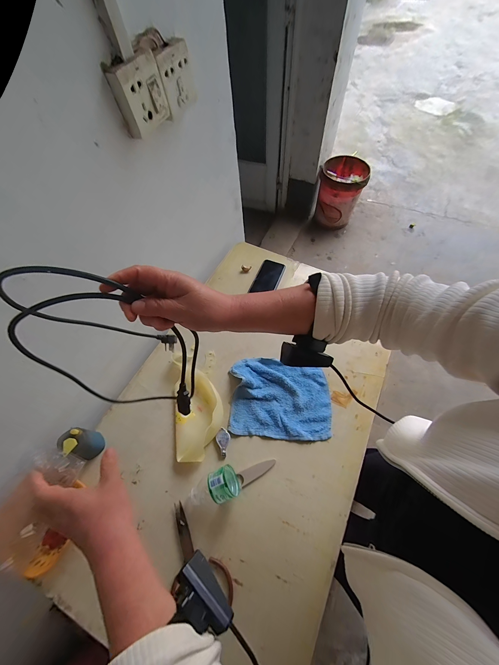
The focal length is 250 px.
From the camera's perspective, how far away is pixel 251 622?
45.0 centimetres

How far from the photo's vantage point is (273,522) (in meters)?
0.522

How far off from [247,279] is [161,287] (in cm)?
57.1

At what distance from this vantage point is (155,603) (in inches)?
9.54

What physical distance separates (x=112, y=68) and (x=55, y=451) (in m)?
0.672

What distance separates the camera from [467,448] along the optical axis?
0.207 m

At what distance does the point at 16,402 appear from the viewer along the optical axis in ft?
1.689

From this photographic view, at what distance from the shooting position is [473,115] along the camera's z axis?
1805 mm

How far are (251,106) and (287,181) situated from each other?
0.461 meters

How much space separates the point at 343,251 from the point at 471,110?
1.393m

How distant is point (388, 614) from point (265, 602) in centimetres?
39.3

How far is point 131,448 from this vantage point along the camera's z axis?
58.5 cm

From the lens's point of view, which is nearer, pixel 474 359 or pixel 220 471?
pixel 474 359

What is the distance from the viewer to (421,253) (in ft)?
5.561

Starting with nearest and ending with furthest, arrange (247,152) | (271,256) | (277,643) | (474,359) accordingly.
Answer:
(474,359), (277,643), (271,256), (247,152)

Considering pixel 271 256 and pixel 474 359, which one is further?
pixel 271 256

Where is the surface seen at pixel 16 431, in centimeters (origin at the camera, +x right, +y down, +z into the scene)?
(-46.8, 20.0, 49.8)

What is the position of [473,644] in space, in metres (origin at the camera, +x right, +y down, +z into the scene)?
(0.132, 0.185, 0.147)

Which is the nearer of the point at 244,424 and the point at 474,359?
the point at 474,359

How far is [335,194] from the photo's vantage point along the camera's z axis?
1545mm

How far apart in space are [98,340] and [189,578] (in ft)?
1.466

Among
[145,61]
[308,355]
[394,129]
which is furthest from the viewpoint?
[394,129]

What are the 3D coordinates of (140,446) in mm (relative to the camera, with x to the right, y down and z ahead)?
(-258, 271, 586)
